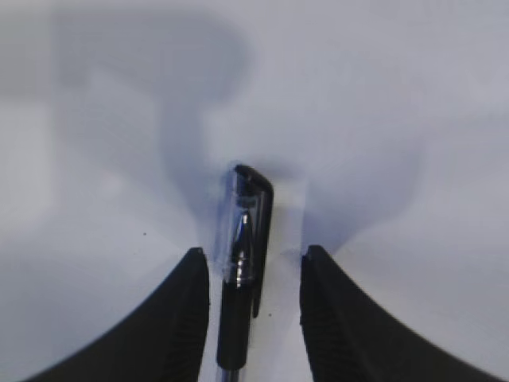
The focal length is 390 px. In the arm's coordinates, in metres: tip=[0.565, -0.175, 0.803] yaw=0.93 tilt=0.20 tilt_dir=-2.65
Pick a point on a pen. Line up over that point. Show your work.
Pen: pixel (253, 191)
Where the gripper would land: (253, 253)
Error right in the picture ≈ -0.001 m
Error up in the picture ≈ 0.020 m
Picture right, in the arm's axes = (cos(yaw), sin(yaw)) = (cos(0.93), sin(0.93)) = (0.598, 0.802)
Picture up, in the arm's axes = (-sin(yaw), cos(yaw)) = (-0.802, 0.598)
Move = error right * picture right + error up * picture up = -0.001 * (0.598, 0.802) + 0.020 * (-0.802, 0.598) = (-0.017, 0.011) m
Goal = tip + move = (0.565, -0.175) + (-0.017, 0.011) = (0.548, -0.164) m
Length of the move = sqrt((-0.017)^2 + 0.011^2) = 0.02025 m
Lined up before the move (within 0.02 m)? 0.02025 >= 0.02, so no
